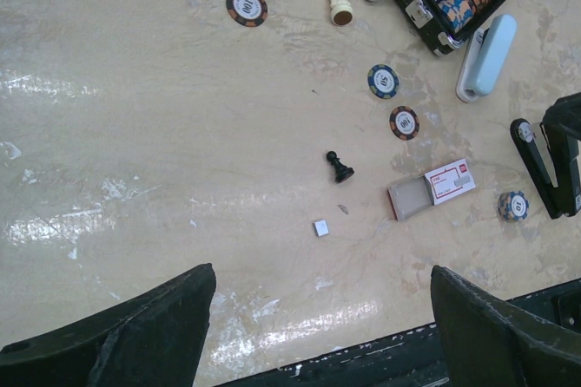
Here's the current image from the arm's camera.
If the gripper moves 17 inches in the direction it points, is it still short of the pale teal case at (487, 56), or not? (Y/N)
Answer:
N
How far off are the gripper fingertips from the black pawn, in inches? Leave out the unit.
Answer:
9.5
What's the left-right separation from the fingertips to the pale teal case, in inches?
Answer:
right 7.1
